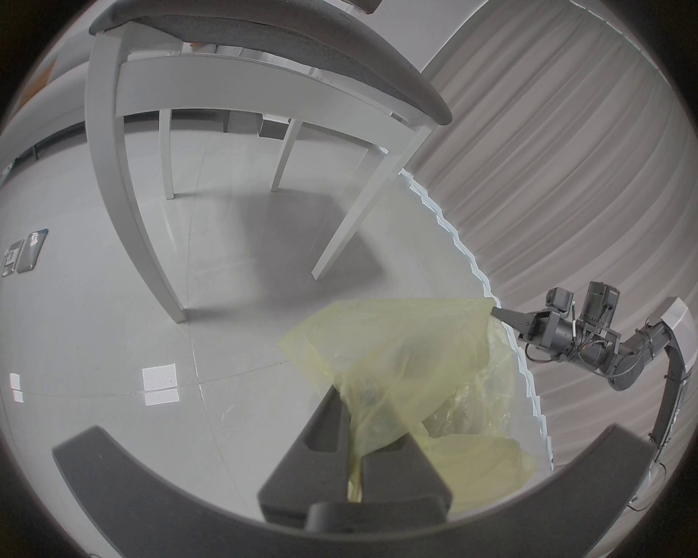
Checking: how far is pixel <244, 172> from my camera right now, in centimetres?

Its depth is about 56.7 cm.

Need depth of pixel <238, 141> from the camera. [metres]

About 0.651 m.

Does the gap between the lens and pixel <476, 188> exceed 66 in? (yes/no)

No.

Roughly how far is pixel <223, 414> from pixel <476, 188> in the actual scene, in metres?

I'd say 1.629 m.

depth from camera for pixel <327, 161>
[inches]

About 36.1 in.

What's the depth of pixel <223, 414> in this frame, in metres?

0.245 m or so.

